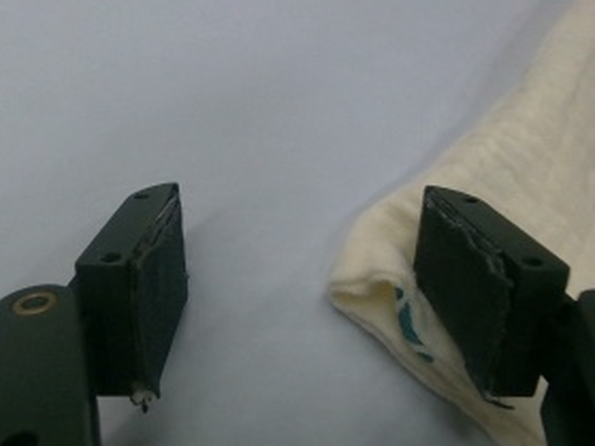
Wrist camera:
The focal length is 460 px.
1. please estimate depth for the towel located at 587,169
Measure in m. No need to be exact. Just the number.
0.13
2. Judging from the image, how far is the point at 20,280 from the towel located at 587,169? Measure in m. No need to be exact. Just the number.
0.15
3. How much distance separates the camera from the point at 521,276? Measure in m. No need to be exact. Just the number.
0.07
4. How much distance separates the camera from the point at 47,133? Measure in m. No need to be exact. Just the number.
0.12
5. Is the point at 20,280 further back in the scene than the point at 497,84?
no
6. Quick one: depth of the point at 314,410? Measure in m. No need to be exact. Just the number.
0.09
7. What is the distance between the camera and the point at 579,11? Measure in m. No need to be exact. Just the number.
0.16
